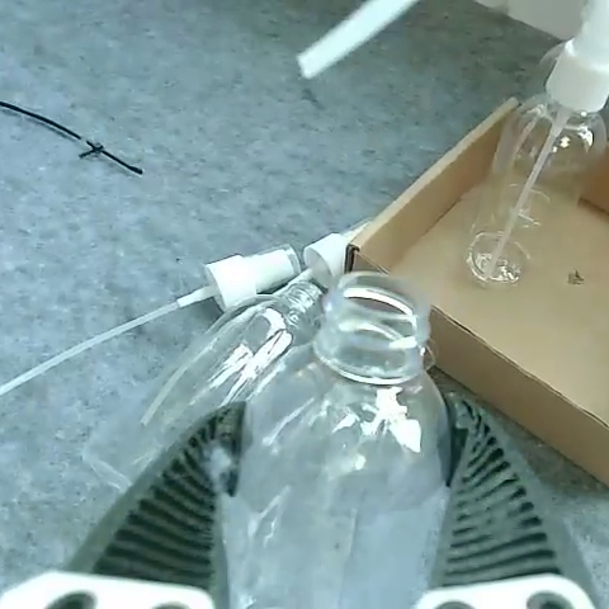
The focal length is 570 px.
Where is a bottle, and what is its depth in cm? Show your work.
Pixel: (550, 149)
Edges: (512, 114), (597, 159)
Size in the image = sqrt((597 - 512)**2 + (159 - 114)**2) = 96 px
Real size ~ 3.9 cm
Distance from the camera = focal length * real size / size in the image = 570 * 3.9 / 96 = 23.2 cm
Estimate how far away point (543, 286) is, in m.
0.29
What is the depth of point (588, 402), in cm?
25.7
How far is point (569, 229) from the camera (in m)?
0.32
